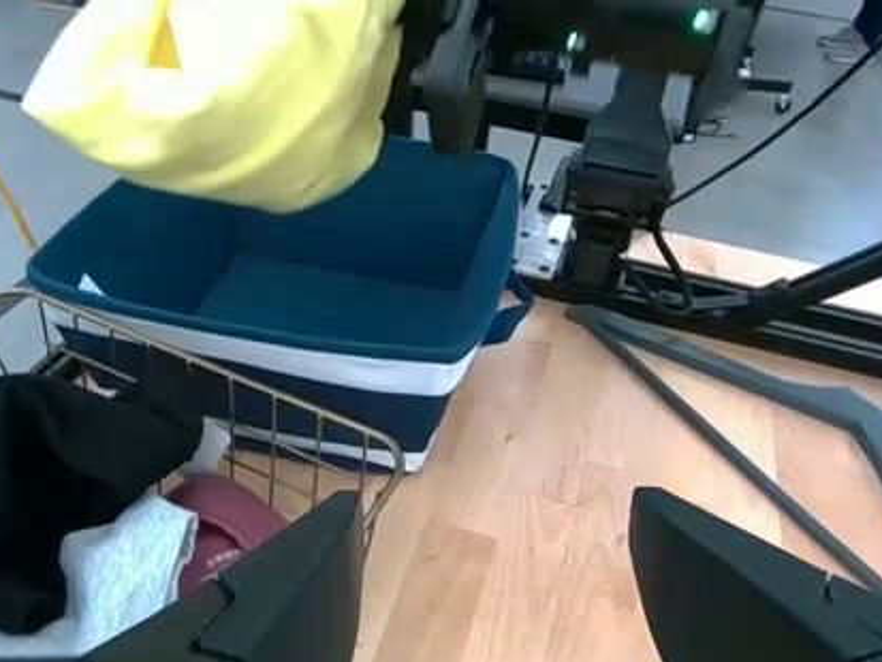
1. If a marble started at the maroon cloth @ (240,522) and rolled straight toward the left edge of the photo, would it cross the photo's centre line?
No
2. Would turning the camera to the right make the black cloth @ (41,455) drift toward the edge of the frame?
Yes
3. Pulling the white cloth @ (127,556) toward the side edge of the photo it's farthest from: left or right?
Right
